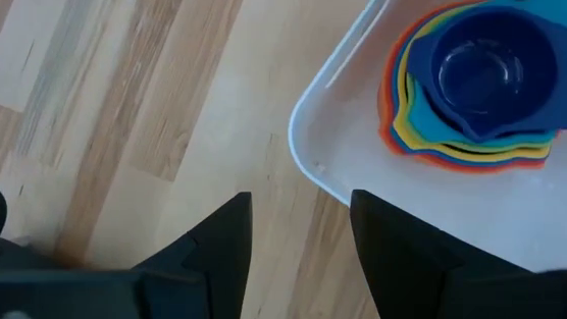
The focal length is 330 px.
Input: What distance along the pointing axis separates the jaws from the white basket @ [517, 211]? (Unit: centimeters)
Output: About 10.7 cm.
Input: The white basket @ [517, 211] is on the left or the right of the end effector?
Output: Right.
